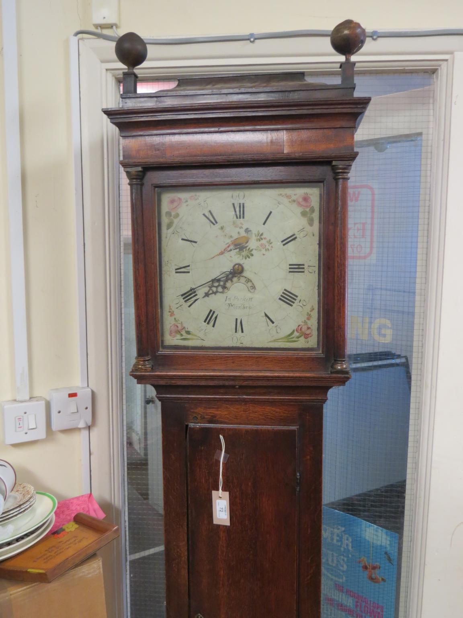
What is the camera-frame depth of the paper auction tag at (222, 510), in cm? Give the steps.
Opposite edges: (220, 491), (221, 525)
Real span across the line of sight ≈ 7.8 cm
Span in the image = √((221 − 220)² + (525 − 491)²) = 34 px
Focal length ≈ 420 px
Distance from the camera = focal length × real span ÷ span in the image = 420 × 7.8 ÷ 34 = 96.4 cm
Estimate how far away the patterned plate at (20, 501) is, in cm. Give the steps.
Opposite edges: (28, 483), (3, 520)
Real span across the line of sight ≈ 10.6 cm
Span in the image = √((28 − 3)² + (520 − 483)²) = 45 px
Distance from the camera = focal length × real span ÷ span in the image = 420 × 10.6 ÷ 45 = 98.9 cm
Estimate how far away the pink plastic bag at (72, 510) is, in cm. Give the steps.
Opposite edges: (51, 529), (105, 515)
Real span across the line of sight ≈ 15.3 cm
Span in the image = √((105 − 51)² + (529 − 515)²) = 56 px
Distance from the camera = focal length × real span ÷ span in the image = 420 × 15.3 ÷ 56 = 114.8 cm
